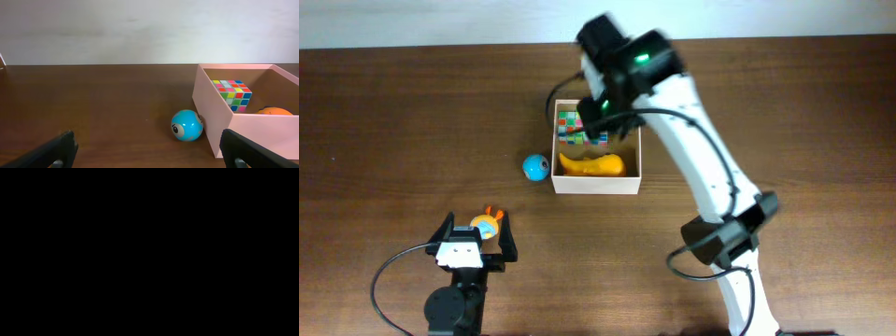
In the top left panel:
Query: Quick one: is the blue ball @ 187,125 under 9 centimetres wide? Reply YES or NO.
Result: YES
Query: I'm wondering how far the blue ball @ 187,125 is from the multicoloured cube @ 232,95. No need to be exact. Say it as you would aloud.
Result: sixteen centimetres
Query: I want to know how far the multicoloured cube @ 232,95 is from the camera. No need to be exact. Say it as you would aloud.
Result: thirty-five centimetres
